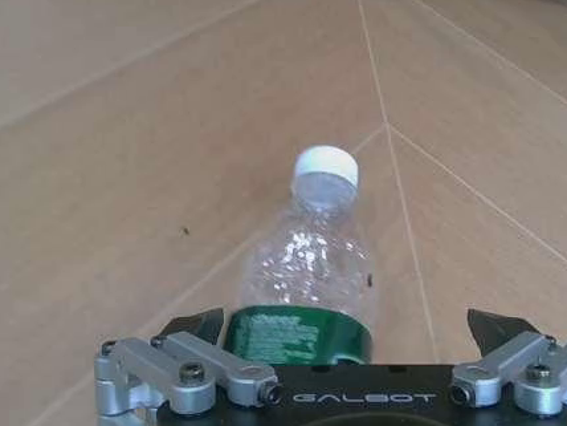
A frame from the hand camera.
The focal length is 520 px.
Give the depth of the spot at pixel (481, 165) relative to the camera.
Answer: The spot at pixel (481, 165) sits about 34.2 centimetres away.
For this image, determine the depth of the spot at pixel (245, 194).
Answer: It's roughly 29.8 centimetres from the lens.
how far is it the spot at pixel (319, 69) to the spot at pixel (504, 280)
Answer: Estimated: 19.2 centimetres.
The spot at pixel (447, 214) — depth?
Answer: About 31.3 centimetres from the camera.
Need depth of the spot at pixel (504, 280) from the camera.
Answer: The depth is 29.3 centimetres.
Can you tell me which is farther away, the spot at pixel (319, 69) or the spot at pixel (103, 333)?
Answer: Probably the spot at pixel (319, 69).
The spot at pixel (447, 214) and the spot at pixel (245, 194): distance?
Answer: Straight line: 12.4 centimetres.
depth of the spot at pixel (435, 355)
Answer: 25.9 centimetres from the camera.
